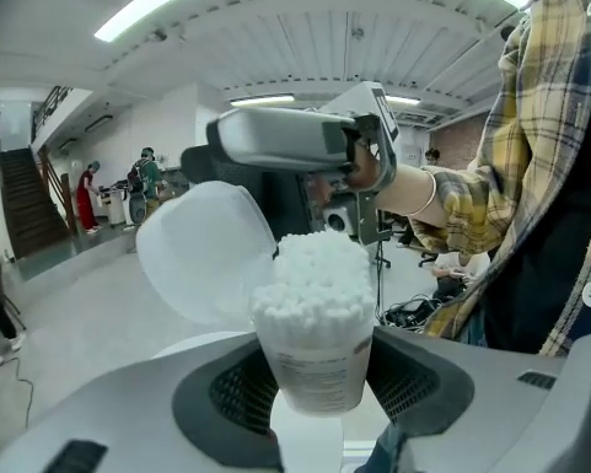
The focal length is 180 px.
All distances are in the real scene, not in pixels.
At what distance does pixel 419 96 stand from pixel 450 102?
648 millimetres

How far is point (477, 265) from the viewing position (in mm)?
1043

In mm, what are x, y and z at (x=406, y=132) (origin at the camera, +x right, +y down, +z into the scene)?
(2671, -2637, 3744)

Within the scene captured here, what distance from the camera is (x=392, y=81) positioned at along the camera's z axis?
92.85 inches

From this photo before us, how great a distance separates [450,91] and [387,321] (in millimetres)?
3861

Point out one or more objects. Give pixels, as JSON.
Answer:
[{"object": "cotton swab container", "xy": [316, 360]}, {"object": "lid", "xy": [202, 252]}, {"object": "swab heads", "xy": [316, 275]}]

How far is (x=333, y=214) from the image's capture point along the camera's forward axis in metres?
0.163

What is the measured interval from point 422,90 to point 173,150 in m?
4.523

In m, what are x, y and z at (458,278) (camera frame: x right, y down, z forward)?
(1.262, 0.330, 1.098)

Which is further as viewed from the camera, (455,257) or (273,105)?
(273,105)

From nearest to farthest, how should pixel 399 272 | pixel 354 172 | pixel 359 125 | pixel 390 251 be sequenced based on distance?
pixel 359 125 → pixel 354 172 → pixel 399 272 → pixel 390 251

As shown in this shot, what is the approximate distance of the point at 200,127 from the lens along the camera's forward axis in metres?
2.850

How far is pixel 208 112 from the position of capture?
9.551ft

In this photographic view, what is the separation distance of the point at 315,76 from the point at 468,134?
2983mm

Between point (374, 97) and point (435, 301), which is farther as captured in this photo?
point (435, 301)

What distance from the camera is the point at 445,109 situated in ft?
8.655

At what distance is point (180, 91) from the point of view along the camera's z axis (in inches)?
99.17

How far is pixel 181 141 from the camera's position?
281.6 cm
